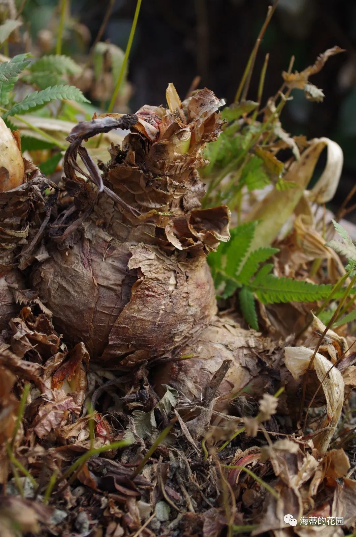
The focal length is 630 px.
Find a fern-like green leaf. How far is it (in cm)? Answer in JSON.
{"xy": [46, 98], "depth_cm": 31.9}
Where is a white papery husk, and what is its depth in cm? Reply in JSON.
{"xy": [327, 385], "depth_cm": 31.0}
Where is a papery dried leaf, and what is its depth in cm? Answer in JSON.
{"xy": [291, 197], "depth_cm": 42.9}
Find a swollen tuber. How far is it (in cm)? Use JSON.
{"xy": [135, 237], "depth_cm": 31.5}
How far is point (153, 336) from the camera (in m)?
0.32
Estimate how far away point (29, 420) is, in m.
0.29
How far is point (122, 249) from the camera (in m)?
0.31
